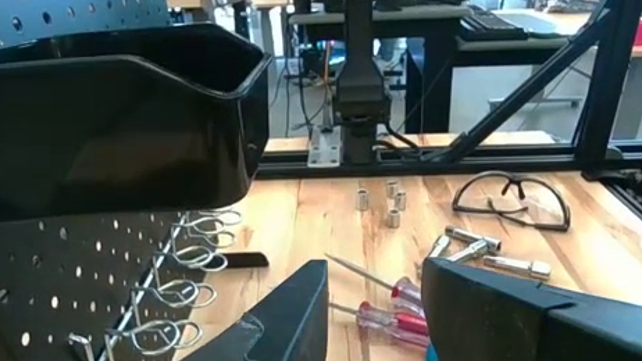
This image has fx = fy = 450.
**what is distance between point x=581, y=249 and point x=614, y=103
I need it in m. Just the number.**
0.269

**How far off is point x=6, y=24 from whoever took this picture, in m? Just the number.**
0.215

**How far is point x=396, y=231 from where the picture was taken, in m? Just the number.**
0.576

